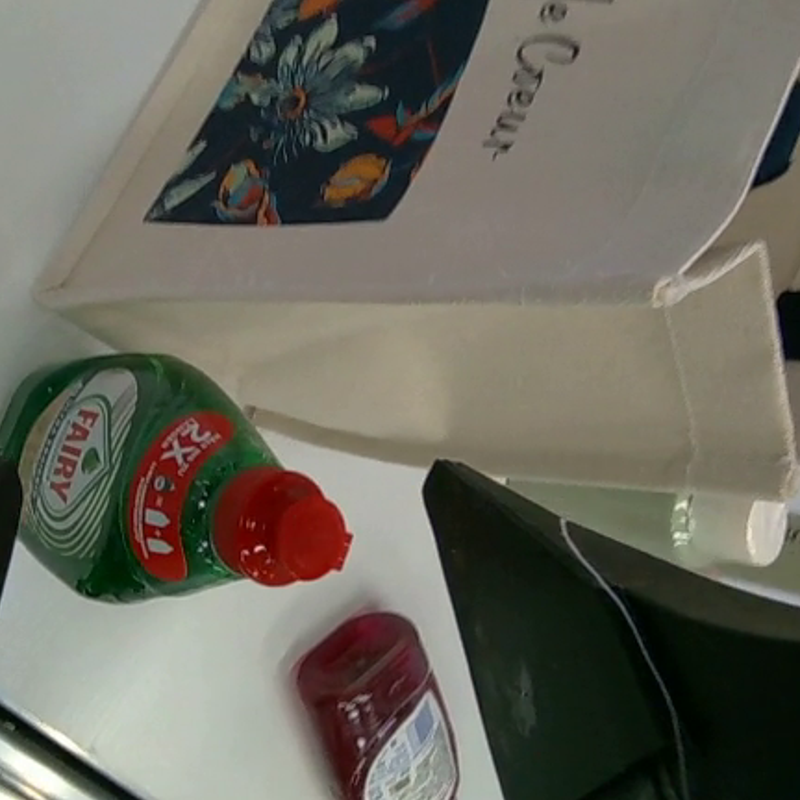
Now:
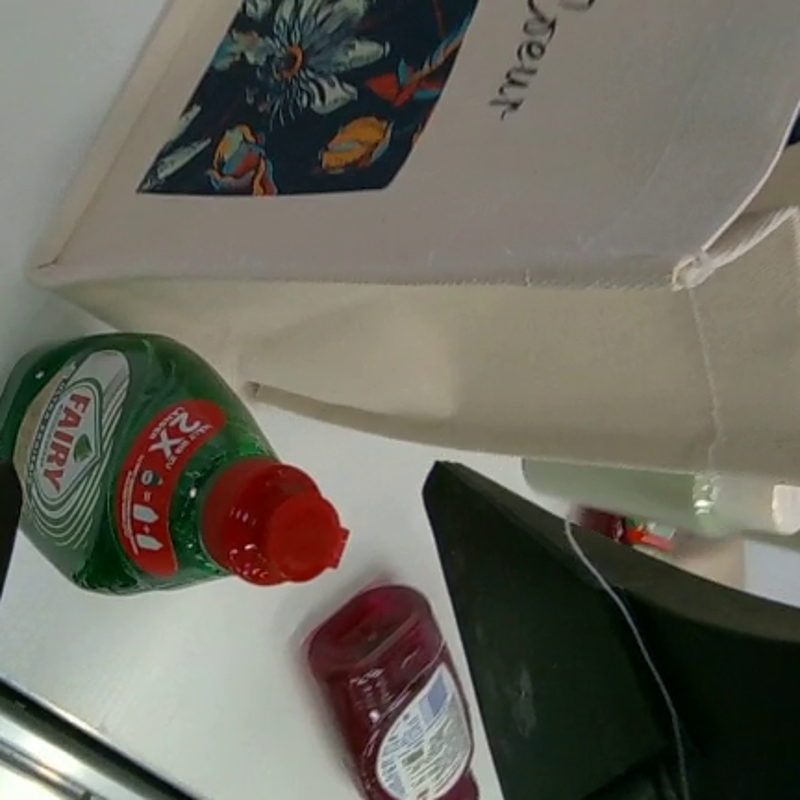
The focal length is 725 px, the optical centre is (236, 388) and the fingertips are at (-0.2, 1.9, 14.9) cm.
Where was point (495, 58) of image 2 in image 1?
[487, 104]
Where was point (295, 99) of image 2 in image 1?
[298, 137]
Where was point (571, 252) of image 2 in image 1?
[561, 274]
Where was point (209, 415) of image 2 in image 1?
[219, 426]
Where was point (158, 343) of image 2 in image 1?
[165, 362]
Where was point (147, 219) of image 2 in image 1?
[154, 245]
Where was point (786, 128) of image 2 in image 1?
[751, 170]
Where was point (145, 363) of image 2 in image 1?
[153, 381]
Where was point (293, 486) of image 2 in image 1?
[299, 491]
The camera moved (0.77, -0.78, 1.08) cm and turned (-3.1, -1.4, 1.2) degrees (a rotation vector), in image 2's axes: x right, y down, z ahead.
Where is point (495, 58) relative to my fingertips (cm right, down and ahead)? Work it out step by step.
Match in image 1: (487, 104)
Lens distortion: small
With the camera's turn undone = (487, 104) rotated by (3.1, 1.4, -1.2) degrees = (507, 49)
Shift in x = 507 - 495 = 12 px
Pixels from centre = 507 - 236 = 271 px
Depth = (focal length * move right - pixels from centre * move ahead) / shift = (725 * 0.77 - 271 * 1.08) / 12 = (558.25 - 292.68) / 12 = 265.57 / 12 = 22.1 cm
Right of the camera: about 8.0 cm
Down from the camera: about -10.2 cm
From the fingertips = (right, down, depth) - fingertips = (8.0, -10.2, 22.1) - (-0.2, 1.9, 14.9) = (8.2, -12.1, 7.2) cm
Between the fingers? no
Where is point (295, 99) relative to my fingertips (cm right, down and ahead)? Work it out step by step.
Match in image 1: (298, 137)
Lens distortion: small
With the camera's turn undone = (298, 137) rotated by (3.1, 1.4, -1.2) degrees = (312, 90)
Shift in x = 312 - 295 = 17 px
Pixels from centre = 312 - 236 = 76 px
Depth = (focal length * move right - pixels from centre * move ahead) / shift = (725 * 0.77 - 76 * 1.08) / 17 = (558.25 - 82.08) / 17 = 476.17 / 17 = 28.0 cm
Right of the camera = (x - centre x) * depth / focal length = (295 - 236) * 28.0 / 725 = 2.3 cm
Down from the camera = (y - centre y) * depth / focal length = (99 - 388) * 28.0 / 725 = -11.2 cm
From the fingertips = (right, down, depth) - fingertips = (2.3, -11.2, 28.0) - (-0.2, 1.9, 14.9) = (2.5, -13.1, 13.1) cm
Between the fingers? no
